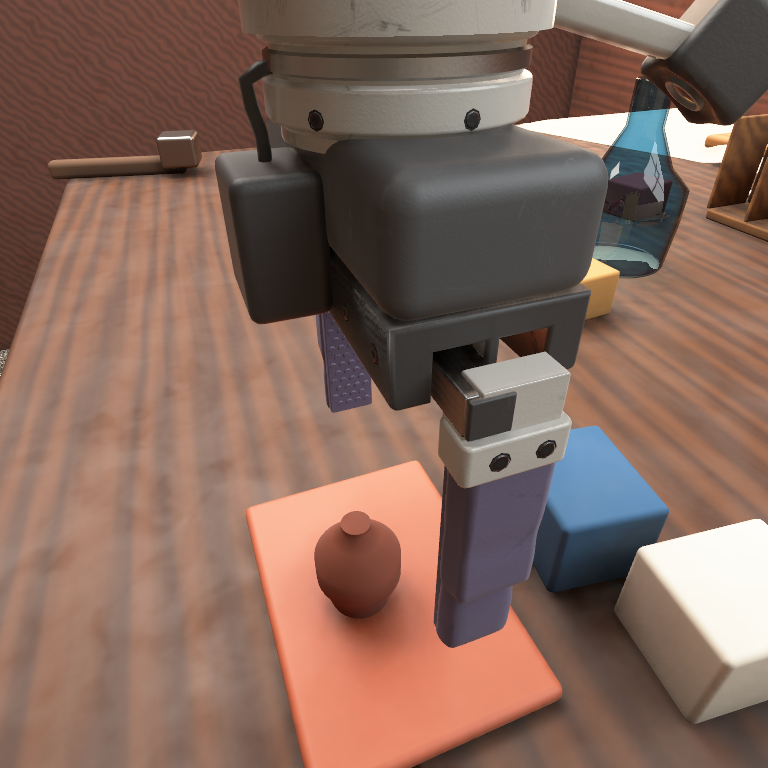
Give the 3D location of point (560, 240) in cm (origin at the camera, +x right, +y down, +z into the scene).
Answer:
(3.4, -2.8, 10.5)

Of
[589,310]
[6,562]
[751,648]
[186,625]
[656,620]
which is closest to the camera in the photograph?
[751,648]

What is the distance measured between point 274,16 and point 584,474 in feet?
0.70

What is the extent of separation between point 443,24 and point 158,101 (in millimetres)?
1921

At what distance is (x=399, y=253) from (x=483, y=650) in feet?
0.60

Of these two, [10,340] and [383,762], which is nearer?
[383,762]

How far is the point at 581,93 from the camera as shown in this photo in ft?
6.88

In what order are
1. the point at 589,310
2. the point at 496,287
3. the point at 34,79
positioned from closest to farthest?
the point at 496,287 → the point at 589,310 → the point at 34,79

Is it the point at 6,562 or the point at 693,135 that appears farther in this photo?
the point at 693,135

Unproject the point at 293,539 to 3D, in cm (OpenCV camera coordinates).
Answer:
(-4.4, 7.6, 26.7)

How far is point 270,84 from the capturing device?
0.391 ft

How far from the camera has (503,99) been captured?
0.11 m

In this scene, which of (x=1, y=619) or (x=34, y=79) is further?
(x=34, y=79)

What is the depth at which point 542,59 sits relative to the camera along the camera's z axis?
6.714 feet

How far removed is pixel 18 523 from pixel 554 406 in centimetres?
29.4

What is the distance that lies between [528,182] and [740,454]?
0.30 m

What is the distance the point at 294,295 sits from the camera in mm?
136

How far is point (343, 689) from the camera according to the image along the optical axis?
0.21 meters

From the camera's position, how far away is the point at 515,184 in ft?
0.32

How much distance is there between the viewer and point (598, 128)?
1108 mm

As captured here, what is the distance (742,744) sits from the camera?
19.9 centimetres

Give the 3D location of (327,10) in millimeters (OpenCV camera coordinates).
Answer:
(-10, -67, 97)

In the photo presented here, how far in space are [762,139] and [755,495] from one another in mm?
526
